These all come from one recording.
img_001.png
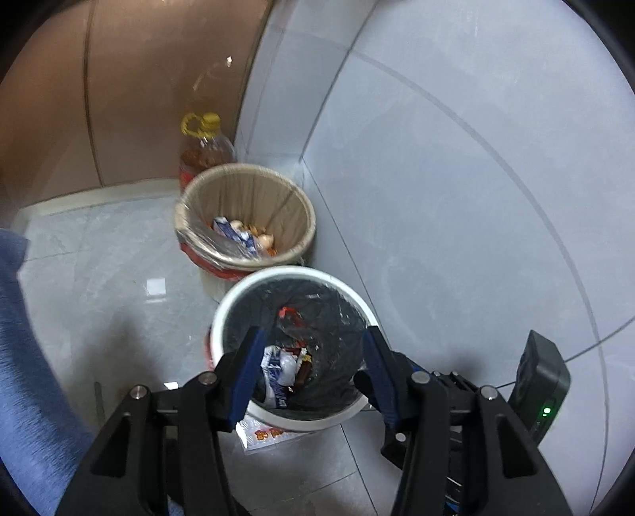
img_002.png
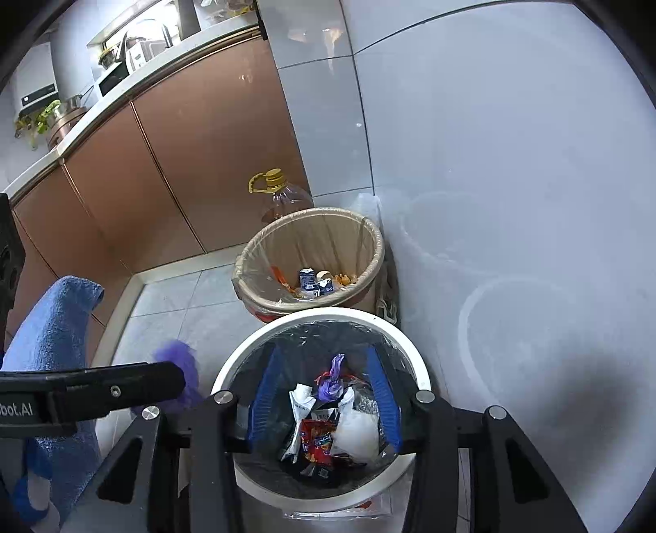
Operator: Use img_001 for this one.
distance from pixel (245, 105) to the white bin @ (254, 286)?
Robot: about 19.1 inches
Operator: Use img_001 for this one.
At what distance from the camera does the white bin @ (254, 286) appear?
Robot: about 14.3 inches
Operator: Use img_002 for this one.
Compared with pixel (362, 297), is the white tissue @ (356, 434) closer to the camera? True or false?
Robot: true
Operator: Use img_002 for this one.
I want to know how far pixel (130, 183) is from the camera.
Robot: about 24.8 inches
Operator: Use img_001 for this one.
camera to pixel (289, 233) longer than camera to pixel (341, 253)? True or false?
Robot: true
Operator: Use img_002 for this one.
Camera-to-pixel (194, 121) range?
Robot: about 20.8 inches
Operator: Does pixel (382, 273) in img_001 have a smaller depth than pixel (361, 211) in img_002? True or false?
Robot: true
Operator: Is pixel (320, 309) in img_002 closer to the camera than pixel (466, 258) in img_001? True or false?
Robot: false
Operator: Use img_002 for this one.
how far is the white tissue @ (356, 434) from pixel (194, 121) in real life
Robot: about 31.8 inches
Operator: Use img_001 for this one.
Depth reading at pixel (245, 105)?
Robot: about 20.4 inches
